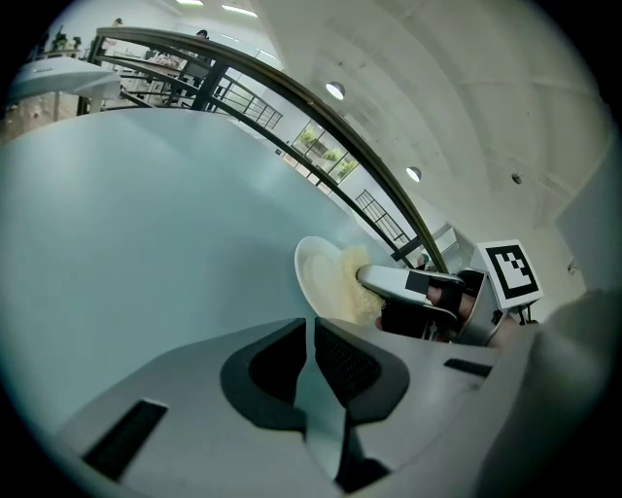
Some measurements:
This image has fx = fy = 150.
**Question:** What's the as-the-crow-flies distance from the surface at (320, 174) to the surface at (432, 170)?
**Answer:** 5417 mm

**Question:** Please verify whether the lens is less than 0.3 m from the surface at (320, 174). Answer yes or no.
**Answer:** no

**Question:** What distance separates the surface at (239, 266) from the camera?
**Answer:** 156 mm

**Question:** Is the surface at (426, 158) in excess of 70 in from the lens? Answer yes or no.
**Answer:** yes

